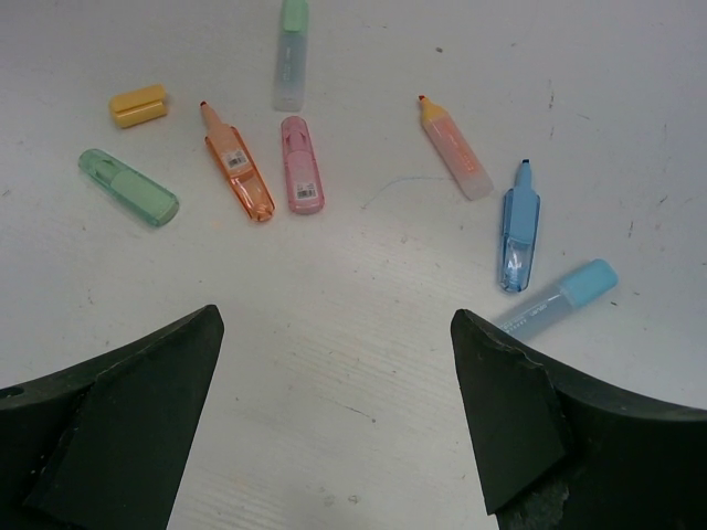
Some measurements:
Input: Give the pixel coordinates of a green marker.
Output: column 127, row 188
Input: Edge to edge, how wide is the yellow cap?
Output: 1 in or so.
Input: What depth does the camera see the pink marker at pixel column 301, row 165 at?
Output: I'd say 13 in.
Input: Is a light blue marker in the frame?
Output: yes
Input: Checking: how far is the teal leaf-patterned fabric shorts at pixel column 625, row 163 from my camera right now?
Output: I don't see any teal leaf-patterned fabric shorts in this image.
